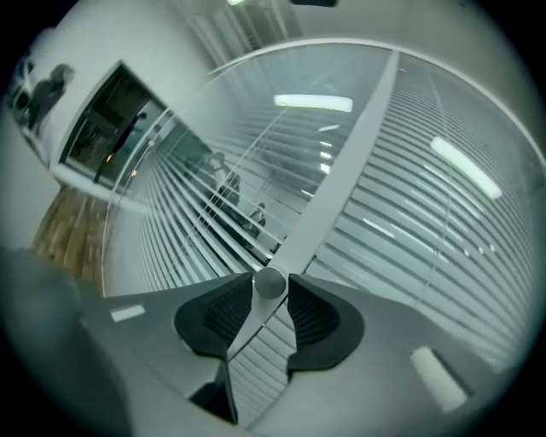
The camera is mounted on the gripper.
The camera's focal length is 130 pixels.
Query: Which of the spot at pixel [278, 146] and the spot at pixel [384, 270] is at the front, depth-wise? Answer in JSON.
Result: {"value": "spot at pixel [384, 270]"}
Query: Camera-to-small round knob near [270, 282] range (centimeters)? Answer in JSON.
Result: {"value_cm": 10.3}
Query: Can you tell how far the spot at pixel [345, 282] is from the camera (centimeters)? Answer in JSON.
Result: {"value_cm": 11.7}
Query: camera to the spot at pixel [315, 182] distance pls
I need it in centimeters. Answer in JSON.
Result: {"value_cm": 17.0}
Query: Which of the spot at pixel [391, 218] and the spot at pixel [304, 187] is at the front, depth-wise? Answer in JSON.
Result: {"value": "spot at pixel [391, 218]"}
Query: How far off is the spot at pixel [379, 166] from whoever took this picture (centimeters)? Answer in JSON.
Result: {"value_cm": 13.1}
